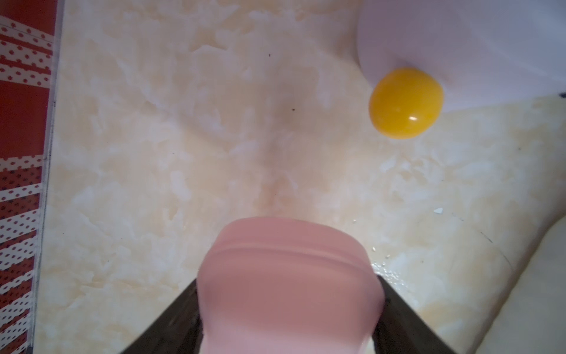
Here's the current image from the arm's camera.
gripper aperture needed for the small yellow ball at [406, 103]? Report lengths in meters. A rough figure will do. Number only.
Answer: 0.03
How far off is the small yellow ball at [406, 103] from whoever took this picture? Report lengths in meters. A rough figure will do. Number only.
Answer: 0.09
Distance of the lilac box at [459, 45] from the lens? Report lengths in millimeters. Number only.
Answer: 64
